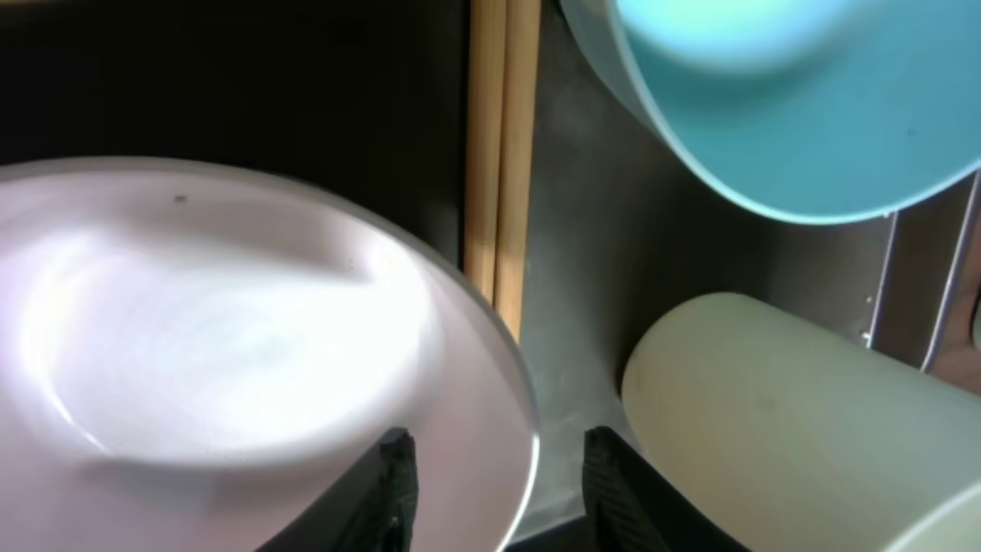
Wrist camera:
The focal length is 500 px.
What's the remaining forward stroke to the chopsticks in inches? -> 1.9 in
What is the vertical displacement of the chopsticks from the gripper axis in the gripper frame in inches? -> 1.8 in up
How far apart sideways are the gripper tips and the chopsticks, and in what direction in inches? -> 0.1 in to the right
